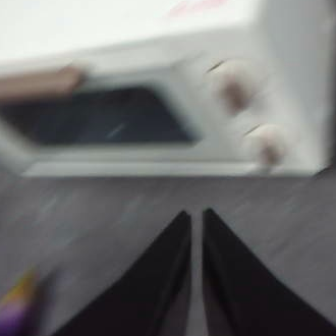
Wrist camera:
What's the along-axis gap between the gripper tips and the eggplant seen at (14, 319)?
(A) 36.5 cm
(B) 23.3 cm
B
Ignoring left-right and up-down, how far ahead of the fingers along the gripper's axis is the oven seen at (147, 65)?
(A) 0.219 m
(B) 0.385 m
A
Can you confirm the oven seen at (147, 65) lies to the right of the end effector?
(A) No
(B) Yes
A
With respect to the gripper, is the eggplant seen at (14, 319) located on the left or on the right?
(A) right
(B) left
B
